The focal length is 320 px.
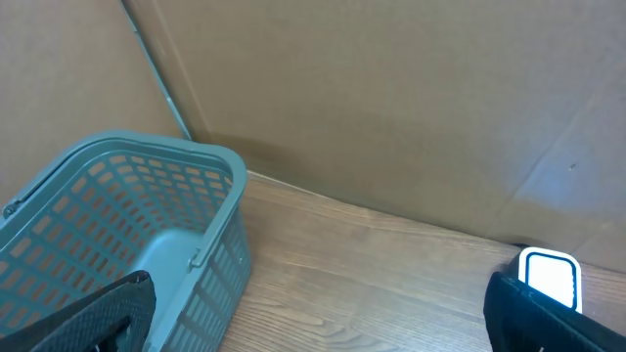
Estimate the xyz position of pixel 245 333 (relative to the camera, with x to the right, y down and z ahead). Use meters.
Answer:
(-0.123, 0.278, 0.558)

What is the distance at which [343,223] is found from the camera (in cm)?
69.1

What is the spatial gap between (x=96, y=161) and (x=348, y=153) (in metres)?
0.44

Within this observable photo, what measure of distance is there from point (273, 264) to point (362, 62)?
16.33 inches

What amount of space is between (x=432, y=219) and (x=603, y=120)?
13.60 inches

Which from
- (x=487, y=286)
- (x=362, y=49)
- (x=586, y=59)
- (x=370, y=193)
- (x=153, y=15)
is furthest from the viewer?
(x=370, y=193)

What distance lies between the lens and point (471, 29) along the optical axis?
379mm

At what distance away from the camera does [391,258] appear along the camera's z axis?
0.63 meters

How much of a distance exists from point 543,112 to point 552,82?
46 millimetres

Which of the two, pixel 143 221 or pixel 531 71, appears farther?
pixel 143 221

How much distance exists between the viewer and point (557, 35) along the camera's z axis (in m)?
0.35

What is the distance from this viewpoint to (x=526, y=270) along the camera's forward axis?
20.38 inches

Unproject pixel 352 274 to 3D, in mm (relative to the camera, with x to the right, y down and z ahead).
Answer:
(74, 189, 617)

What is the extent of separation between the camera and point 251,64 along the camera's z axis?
22.22 inches

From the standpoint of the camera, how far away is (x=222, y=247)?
1.347 ft

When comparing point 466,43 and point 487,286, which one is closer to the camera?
point 487,286

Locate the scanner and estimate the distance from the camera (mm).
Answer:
(549,277), 509 mm

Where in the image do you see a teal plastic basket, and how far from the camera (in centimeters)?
(127, 196), 57.1 centimeters

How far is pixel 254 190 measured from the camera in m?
0.76
